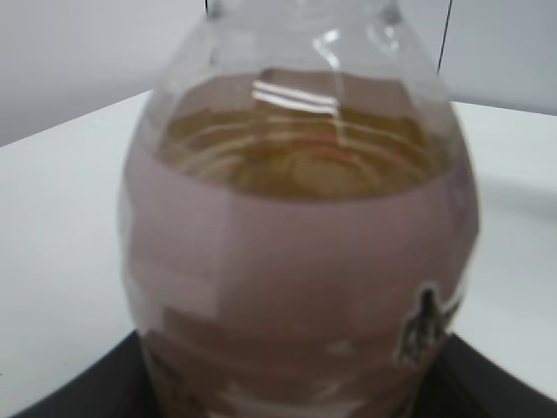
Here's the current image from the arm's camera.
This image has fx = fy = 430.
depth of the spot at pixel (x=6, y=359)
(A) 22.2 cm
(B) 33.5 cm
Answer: (A)
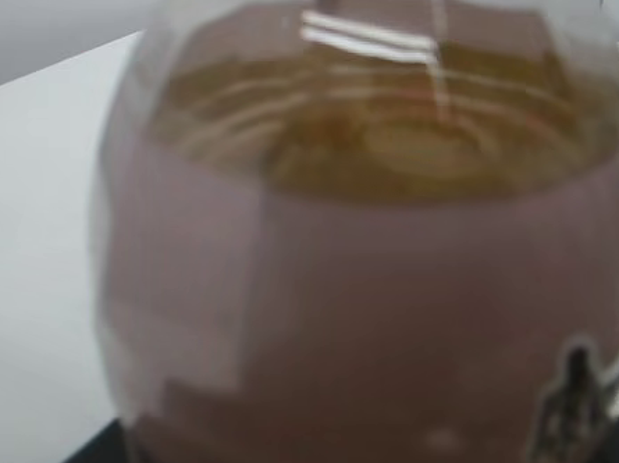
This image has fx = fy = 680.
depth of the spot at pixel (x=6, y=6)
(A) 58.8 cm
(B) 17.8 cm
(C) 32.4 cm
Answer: (A)
